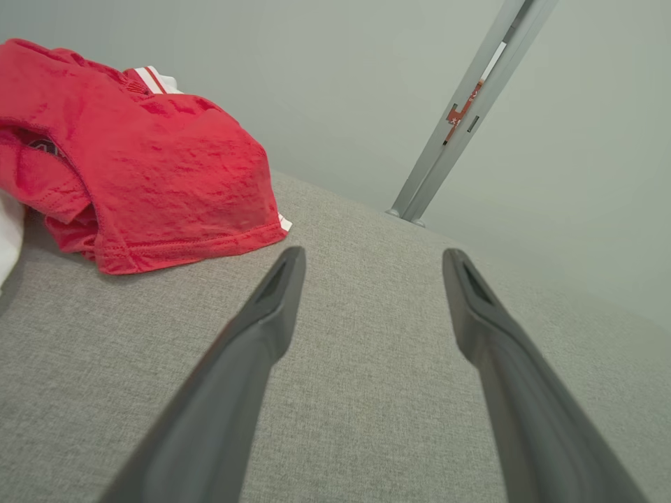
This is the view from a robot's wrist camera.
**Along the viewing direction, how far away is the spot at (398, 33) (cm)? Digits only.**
57.4

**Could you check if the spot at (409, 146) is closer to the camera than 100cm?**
yes

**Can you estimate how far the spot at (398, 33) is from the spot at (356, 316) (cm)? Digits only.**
53.8

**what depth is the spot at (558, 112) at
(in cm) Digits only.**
62.3

